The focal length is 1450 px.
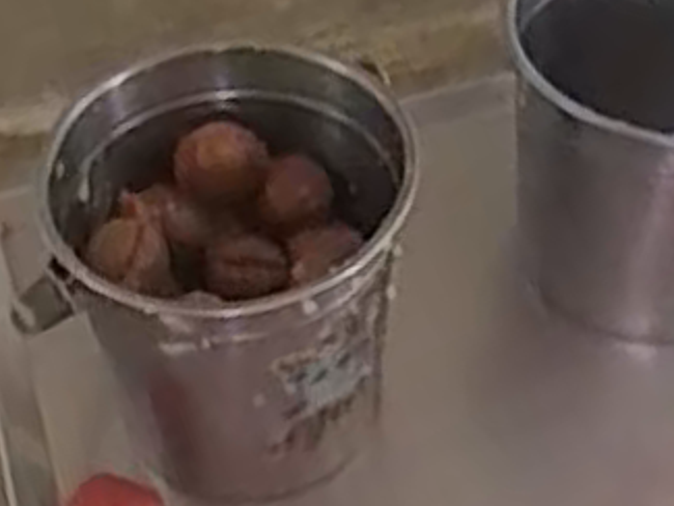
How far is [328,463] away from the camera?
0.574 meters

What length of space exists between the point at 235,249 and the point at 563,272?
159mm

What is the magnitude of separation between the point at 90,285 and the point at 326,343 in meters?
0.085

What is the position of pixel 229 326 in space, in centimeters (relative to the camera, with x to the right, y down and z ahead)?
(-3.6, 2.4, 48.2)

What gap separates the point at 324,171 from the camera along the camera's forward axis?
572 millimetres

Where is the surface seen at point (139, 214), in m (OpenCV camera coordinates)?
(-0.073, -0.014, 0.541)

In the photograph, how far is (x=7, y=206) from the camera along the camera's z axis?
0.660m

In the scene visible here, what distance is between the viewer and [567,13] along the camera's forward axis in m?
0.630

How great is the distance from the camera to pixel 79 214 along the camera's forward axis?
543 mm

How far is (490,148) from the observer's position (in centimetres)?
72.2

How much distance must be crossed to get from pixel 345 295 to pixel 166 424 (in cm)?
11.7

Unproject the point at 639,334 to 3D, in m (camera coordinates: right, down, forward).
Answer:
(0.129, 0.035, 0.627)

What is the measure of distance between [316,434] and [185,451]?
0.055 meters

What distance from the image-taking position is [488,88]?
0.716 m

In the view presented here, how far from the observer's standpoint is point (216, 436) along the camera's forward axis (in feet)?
1.790

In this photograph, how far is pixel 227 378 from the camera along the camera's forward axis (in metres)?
0.517

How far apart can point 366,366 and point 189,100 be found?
0.123 meters

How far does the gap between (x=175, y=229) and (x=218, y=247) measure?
0.061 feet
